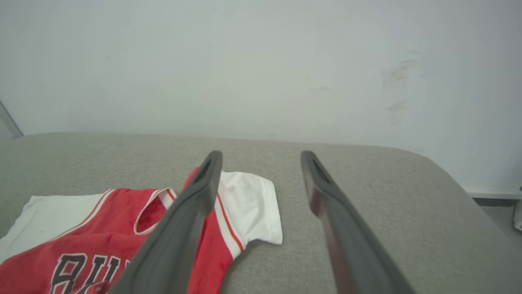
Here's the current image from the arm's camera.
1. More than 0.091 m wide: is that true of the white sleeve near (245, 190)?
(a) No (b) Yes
a
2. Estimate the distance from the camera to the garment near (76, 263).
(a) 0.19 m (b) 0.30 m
a
